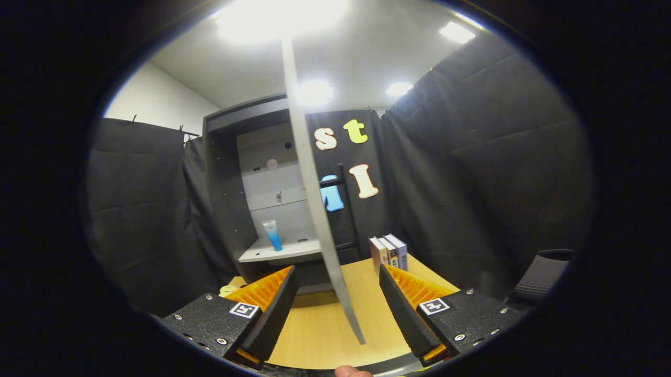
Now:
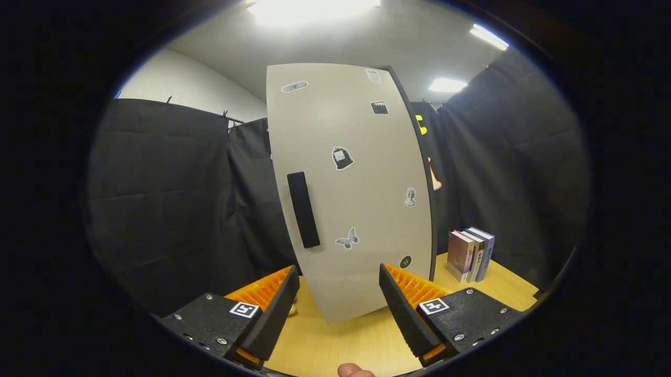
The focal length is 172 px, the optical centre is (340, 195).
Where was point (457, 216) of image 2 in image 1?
[396, 221]
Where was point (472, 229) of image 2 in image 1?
[389, 236]
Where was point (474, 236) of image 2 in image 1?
[388, 243]
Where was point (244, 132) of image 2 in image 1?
[196, 145]
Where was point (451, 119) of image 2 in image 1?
[392, 125]
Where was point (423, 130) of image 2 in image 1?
[363, 137]
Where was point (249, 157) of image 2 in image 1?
[201, 170]
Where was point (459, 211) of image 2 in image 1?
[398, 216]
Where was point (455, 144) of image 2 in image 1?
[394, 151]
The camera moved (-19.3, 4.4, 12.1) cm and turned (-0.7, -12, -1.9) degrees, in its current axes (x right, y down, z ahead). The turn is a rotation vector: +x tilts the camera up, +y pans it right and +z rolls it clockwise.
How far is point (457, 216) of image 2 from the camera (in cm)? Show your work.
Match in image 1: (396, 221)
Lens distortion: too large to triangulate
Estimated depth ~ 113.3 cm
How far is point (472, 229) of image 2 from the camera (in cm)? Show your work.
Match in image 1: (389, 236)
Lens distortion: too large to triangulate
Estimated depth ~ 54.9 cm
